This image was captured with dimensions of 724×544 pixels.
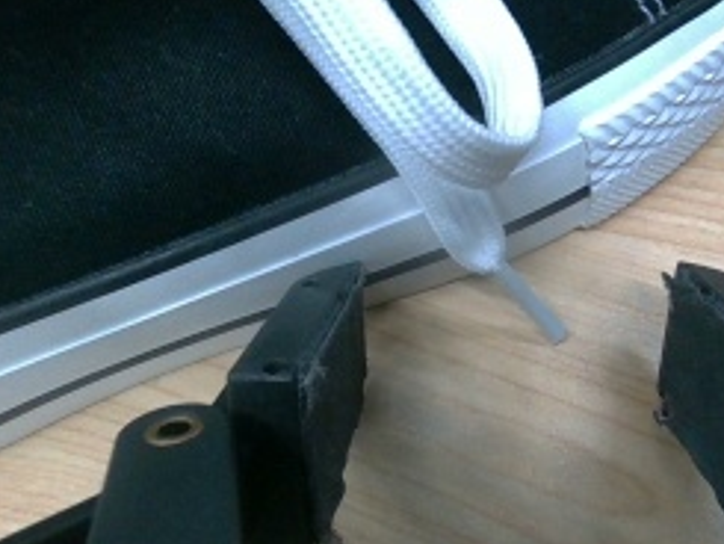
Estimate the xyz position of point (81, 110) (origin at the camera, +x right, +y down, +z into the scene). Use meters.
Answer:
(-0.034, -0.020, 0.085)

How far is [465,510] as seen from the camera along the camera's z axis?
9.9cm

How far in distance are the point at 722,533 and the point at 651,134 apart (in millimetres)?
66

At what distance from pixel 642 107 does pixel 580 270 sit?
32 mm

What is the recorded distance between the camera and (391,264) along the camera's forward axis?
0.109 m

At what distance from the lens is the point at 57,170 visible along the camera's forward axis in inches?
3.37

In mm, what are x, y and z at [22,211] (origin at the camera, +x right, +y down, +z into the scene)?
(-42, -7, 86)

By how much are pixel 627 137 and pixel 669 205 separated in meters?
0.028

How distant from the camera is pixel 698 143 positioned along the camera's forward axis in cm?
11.7

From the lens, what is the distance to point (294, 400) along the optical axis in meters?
0.067

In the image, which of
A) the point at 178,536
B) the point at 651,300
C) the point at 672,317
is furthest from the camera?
the point at 651,300

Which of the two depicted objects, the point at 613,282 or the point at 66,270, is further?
the point at 613,282

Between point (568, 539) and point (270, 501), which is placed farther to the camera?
point (568, 539)

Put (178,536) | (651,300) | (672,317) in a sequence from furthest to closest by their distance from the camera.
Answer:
1. (651,300)
2. (672,317)
3. (178,536)

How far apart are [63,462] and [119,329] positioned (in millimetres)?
29

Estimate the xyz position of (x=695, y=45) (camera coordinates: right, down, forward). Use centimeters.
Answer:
(5.6, -3.8, 10.1)

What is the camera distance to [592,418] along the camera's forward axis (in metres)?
0.103

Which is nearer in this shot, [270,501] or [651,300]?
[270,501]

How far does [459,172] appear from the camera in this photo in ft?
0.259

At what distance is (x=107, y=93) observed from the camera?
0.278 ft

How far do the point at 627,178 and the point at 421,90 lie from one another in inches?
2.22

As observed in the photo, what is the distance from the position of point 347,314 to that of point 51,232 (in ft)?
0.129

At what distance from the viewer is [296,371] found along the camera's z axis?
0.222 ft
